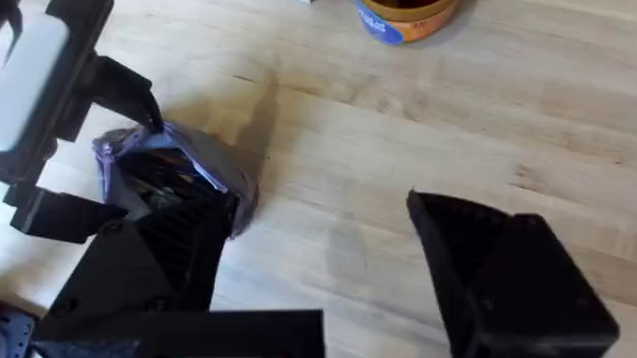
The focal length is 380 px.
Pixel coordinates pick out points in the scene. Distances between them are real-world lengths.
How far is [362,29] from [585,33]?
0.27 meters

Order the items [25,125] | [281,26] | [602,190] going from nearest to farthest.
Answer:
[25,125] → [602,190] → [281,26]

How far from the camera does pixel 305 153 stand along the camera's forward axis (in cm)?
48.1

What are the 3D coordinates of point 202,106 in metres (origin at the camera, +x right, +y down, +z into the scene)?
(-0.156, -0.098, 0.511)

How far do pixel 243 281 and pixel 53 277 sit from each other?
10.47 inches

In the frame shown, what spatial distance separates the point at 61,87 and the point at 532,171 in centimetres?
45.7

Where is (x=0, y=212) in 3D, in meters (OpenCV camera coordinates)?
(-0.449, 0.047, 0.537)

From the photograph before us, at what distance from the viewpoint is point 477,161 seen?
1.470ft

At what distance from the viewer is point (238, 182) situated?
0.44m

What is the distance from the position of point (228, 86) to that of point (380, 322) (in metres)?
0.35

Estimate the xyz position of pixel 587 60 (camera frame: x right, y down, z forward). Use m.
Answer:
(0.319, -0.140, 0.446)

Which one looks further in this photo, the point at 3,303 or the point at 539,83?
the point at 3,303

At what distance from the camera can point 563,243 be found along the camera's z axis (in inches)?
16.63

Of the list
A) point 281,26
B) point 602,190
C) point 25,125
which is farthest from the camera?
point 281,26

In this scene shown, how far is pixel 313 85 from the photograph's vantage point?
1.614ft

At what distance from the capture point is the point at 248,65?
0.51m

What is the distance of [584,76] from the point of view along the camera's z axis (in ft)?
1.46

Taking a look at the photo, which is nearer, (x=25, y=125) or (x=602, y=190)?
(x=25, y=125)

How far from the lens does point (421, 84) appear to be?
0.47m

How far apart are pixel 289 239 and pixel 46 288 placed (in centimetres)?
34.0

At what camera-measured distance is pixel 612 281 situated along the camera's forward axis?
410 millimetres

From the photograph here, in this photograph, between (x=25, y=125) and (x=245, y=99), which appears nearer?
(x=25, y=125)

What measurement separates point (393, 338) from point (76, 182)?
1.526 ft
